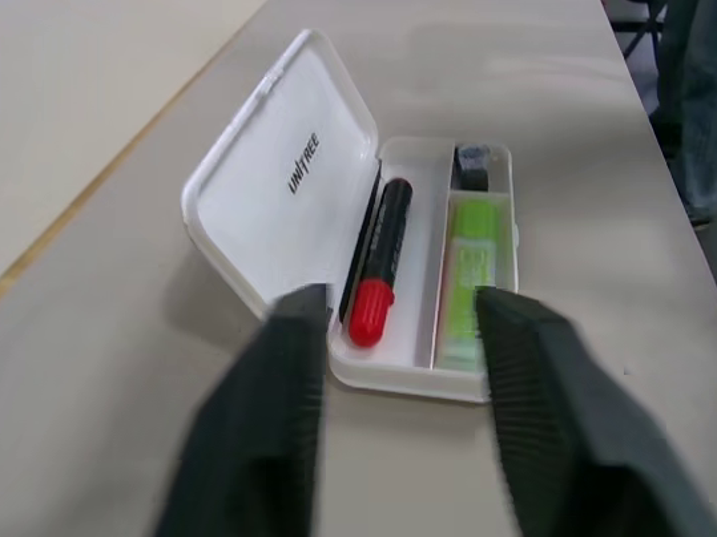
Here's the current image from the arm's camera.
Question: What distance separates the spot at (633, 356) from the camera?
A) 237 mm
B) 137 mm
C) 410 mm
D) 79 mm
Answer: A) 237 mm

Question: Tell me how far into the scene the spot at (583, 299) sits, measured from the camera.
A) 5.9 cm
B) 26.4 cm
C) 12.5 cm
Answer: B) 26.4 cm

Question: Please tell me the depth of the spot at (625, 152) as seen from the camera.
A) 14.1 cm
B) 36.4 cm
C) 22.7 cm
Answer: B) 36.4 cm

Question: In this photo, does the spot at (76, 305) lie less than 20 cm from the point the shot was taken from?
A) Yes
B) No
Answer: B) No

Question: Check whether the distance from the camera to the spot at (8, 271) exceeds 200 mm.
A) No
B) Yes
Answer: B) Yes

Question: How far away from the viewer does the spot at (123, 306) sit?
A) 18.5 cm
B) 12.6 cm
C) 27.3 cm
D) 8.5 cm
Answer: C) 27.3 cm

